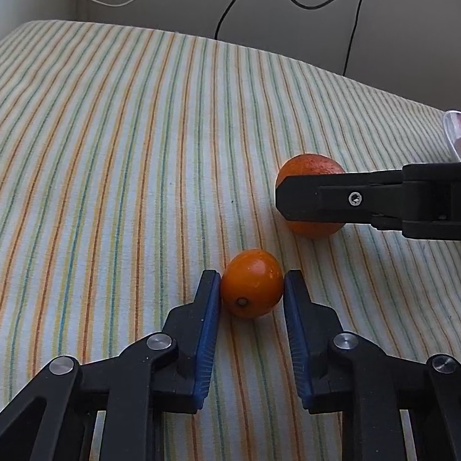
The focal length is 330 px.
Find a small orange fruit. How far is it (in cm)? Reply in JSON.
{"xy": [251, 282], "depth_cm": 10.9}
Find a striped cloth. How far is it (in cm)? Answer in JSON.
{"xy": [63, 201], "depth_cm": 12.5}
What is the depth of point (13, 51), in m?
0.178
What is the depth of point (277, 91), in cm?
22.9
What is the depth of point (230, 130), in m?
0.188
